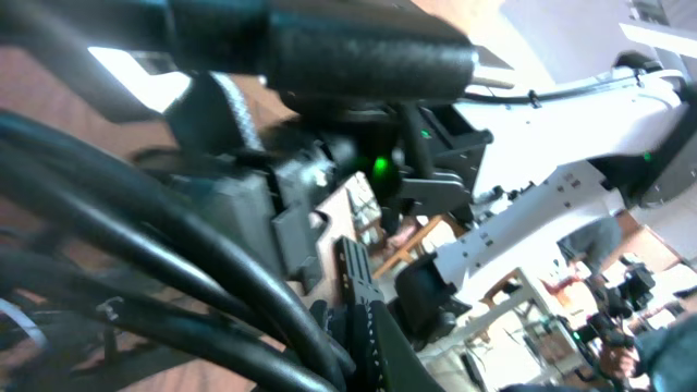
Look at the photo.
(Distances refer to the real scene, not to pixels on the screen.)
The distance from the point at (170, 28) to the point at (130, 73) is 2 centimeters.
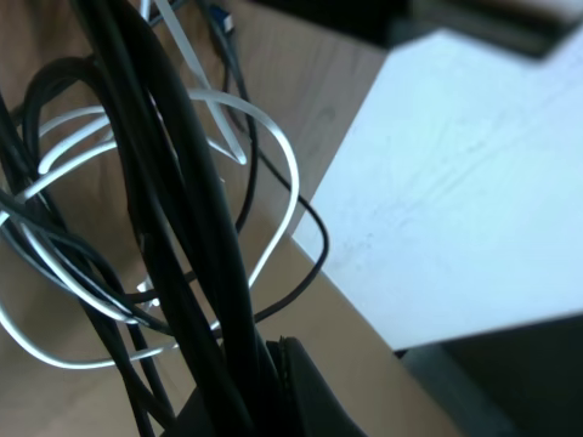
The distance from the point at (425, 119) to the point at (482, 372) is 74 centimeters.
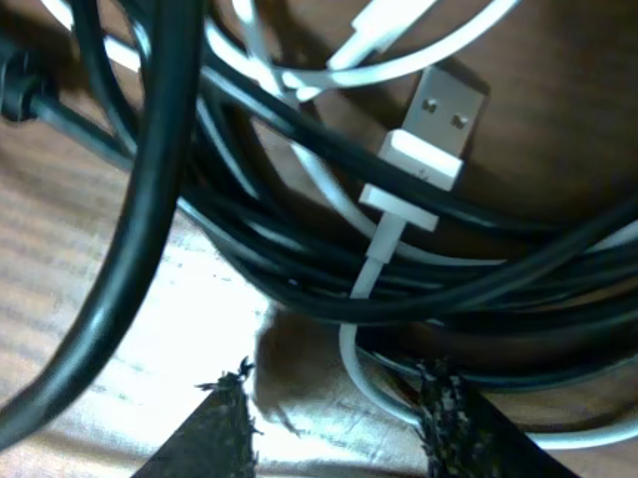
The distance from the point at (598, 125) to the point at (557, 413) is 6 centimeters.
